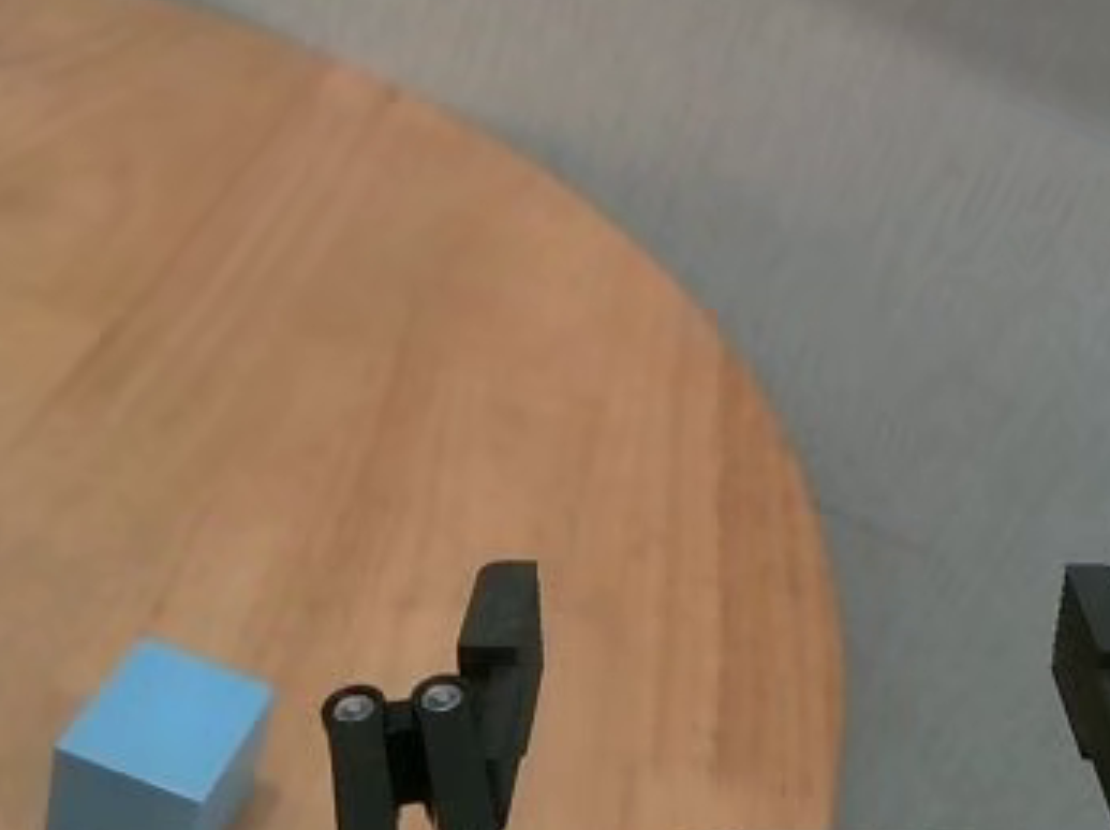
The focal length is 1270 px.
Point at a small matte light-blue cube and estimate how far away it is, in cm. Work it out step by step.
Location: (156, 757)
Edge pixels: (65, 730), (242, 797)
Size in pixels = √((242 - 65)² + (797 - 730)²) = 189 px
Physical size ≈ 3.7 cm
Distance = focal length · physical size / size in pixels = 1270 · 3.7 / 189 = 24.9 cm
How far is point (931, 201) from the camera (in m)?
0.55
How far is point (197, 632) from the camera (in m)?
0.30
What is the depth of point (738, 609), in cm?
36.9
